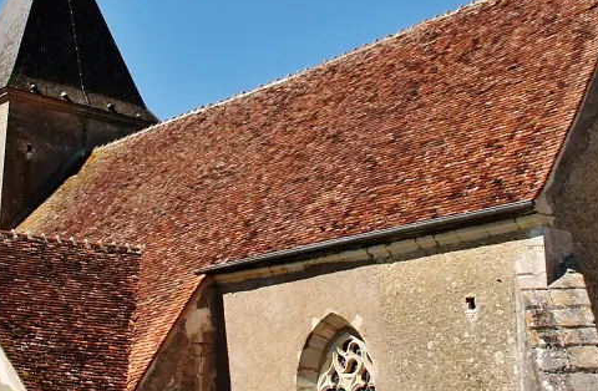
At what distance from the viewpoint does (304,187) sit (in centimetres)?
1387

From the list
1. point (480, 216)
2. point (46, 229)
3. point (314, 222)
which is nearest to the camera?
point (480, 216)

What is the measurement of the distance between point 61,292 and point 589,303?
7045mm

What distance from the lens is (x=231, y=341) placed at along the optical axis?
13734 mm

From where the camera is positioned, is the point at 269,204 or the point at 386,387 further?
the point at 269,204

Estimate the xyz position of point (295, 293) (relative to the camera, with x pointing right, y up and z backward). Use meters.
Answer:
(-0.04, -1.19, -12.87)

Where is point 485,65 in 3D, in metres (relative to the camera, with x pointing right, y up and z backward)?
(2.45, 1.71, -13.49)

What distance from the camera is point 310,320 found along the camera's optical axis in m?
12.6

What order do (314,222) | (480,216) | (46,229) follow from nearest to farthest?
(480,216), (314,222), (46,229)

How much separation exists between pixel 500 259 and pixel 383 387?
209cm

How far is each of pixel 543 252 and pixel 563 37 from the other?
3472 mm

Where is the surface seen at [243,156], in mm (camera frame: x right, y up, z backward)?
(-868, 619, -16309)

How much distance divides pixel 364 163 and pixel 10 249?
4.96 meters

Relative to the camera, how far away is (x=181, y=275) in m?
14.2

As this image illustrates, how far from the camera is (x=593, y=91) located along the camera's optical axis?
11702 mm

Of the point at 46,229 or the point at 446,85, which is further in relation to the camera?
the point at 46,229

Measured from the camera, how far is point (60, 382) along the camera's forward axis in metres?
12.2

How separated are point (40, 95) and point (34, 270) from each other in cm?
910

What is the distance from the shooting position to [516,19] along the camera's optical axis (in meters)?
14.1

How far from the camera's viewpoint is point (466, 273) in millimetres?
10982

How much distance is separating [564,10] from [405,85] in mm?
2508

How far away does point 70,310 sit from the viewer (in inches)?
540

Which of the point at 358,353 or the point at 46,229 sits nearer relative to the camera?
the point at 358,353
